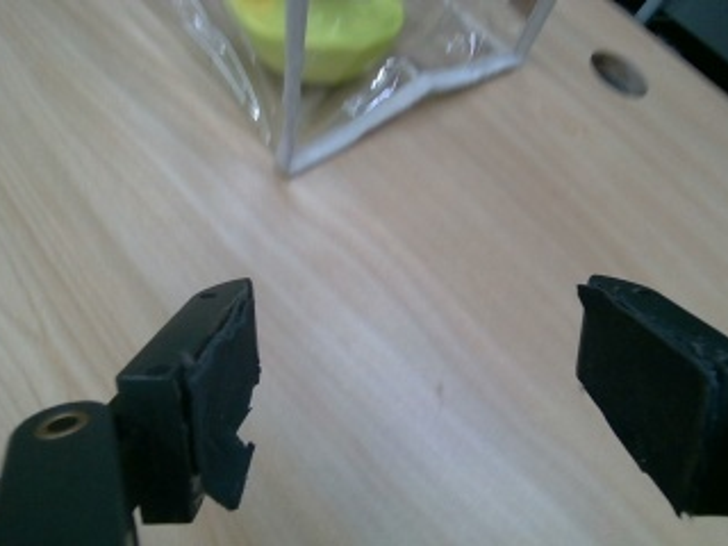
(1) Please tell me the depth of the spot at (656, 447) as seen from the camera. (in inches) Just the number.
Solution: 3.0
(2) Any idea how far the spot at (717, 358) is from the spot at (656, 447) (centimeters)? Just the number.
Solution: 1.8
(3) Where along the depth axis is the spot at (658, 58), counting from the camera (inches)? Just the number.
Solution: 15.2
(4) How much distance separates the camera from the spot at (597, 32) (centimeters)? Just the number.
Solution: 37.9
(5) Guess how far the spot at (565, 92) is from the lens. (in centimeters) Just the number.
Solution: 32.9
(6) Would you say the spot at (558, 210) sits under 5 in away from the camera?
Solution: No.
